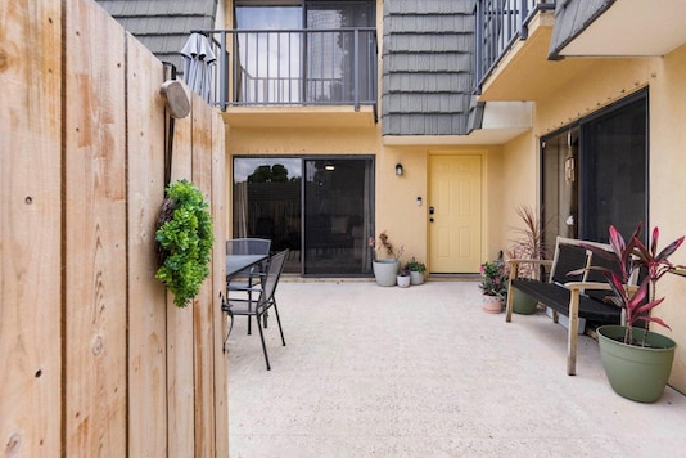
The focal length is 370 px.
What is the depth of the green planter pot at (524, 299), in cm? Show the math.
Endpoints: (516, 287), (516, 313)
Actual size: about 27.8 cm
Size in pixels = 313 - 287 = 26 px
Distance from the camera = focal length * actual size / size in pixels = 370 * 27.8 / 26 = 395.6 cm
